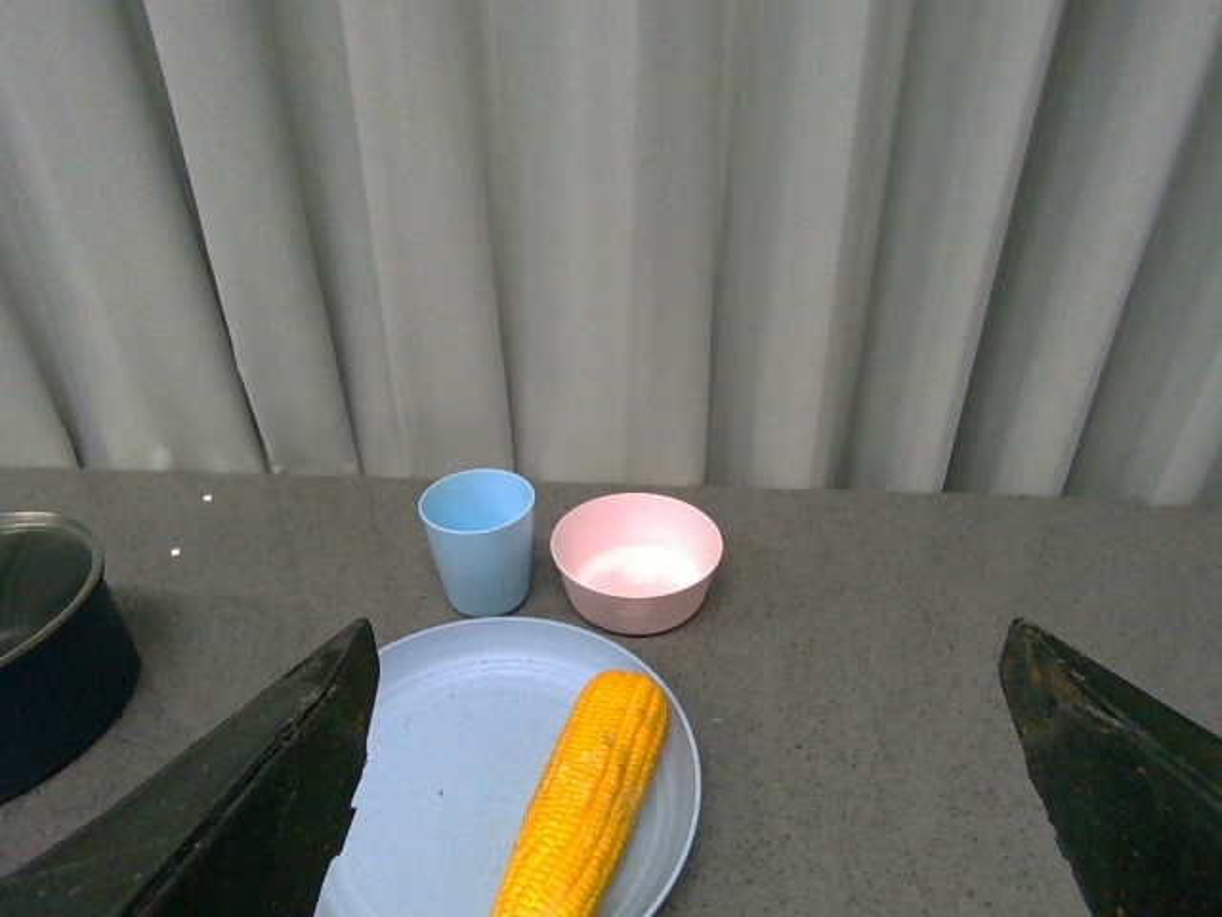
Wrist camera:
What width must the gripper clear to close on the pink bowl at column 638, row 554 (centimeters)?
Probably around 11.5 centimeters.
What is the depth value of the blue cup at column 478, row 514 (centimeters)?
Around 55.2 centimeters.
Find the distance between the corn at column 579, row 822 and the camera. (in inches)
13.5 inches.
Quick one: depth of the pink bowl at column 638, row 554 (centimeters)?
58.6 centimeters, roughly.
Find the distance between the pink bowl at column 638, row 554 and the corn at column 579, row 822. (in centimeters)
roughly 26.2 centimeters
